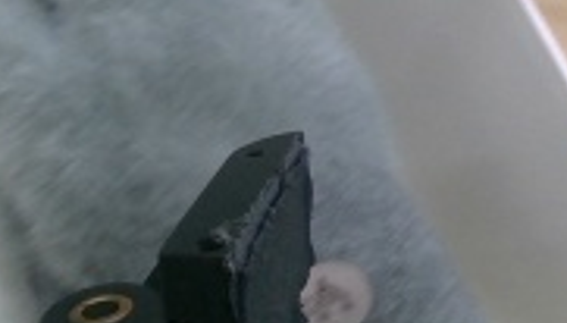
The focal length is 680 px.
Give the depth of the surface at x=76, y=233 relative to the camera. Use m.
0.156

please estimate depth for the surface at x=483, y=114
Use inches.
7.6

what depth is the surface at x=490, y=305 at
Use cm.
19.9

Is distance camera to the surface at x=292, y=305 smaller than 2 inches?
no

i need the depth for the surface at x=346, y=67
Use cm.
18.1

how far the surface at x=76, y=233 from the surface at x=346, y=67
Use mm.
76

